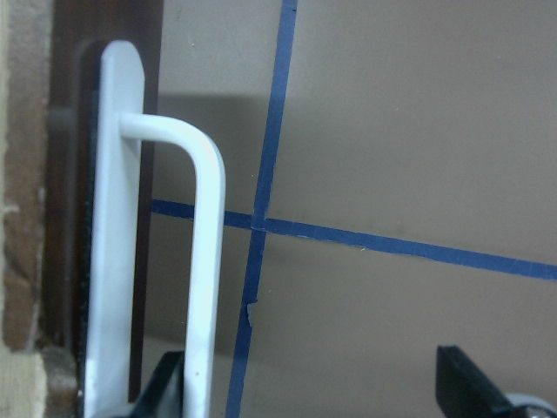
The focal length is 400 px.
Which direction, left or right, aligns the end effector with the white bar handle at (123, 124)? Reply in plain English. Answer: The white bar handle at (123, 124) lies to the gripper's left.
